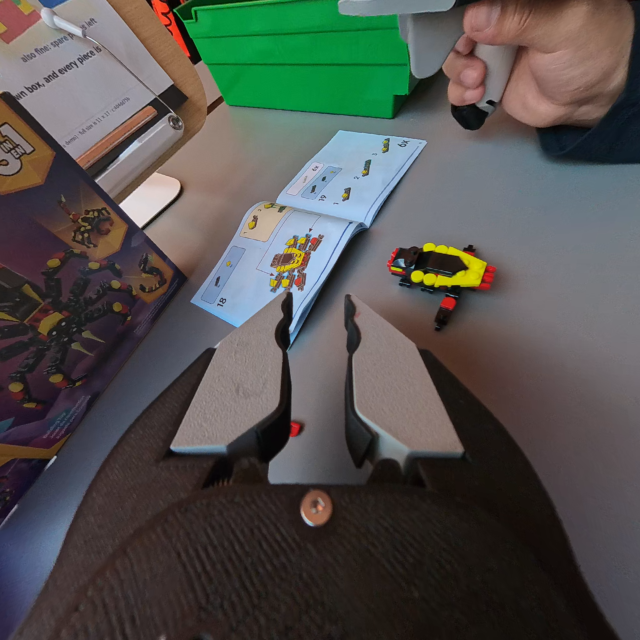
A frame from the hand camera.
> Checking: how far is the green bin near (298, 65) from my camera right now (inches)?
12.1 in.
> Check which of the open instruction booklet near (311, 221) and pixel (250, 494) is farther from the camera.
The open instruction booklet near (311, 221).
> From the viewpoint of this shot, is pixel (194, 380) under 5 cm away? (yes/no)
No.
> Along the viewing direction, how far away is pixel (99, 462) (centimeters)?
17.5 cm.
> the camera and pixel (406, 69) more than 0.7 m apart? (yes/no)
No.
